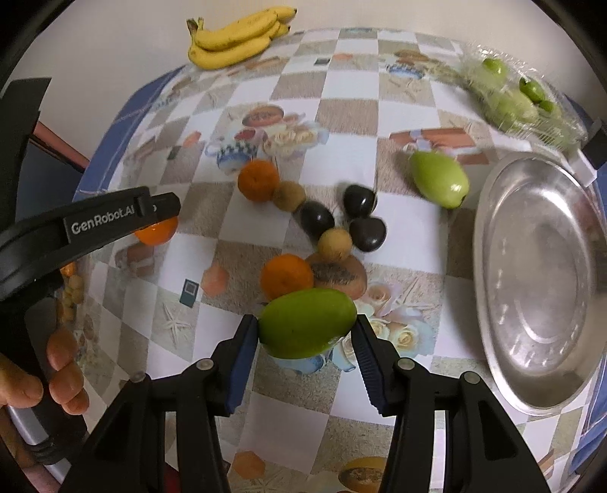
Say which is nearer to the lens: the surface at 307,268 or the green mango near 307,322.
The green mango near 307,322
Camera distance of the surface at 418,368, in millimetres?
68 mm
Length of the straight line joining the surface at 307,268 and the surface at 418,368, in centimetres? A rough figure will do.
10 cm
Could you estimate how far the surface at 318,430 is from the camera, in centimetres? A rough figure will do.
15 cm
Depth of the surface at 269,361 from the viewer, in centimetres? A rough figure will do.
17 cm
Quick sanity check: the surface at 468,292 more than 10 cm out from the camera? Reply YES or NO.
YES
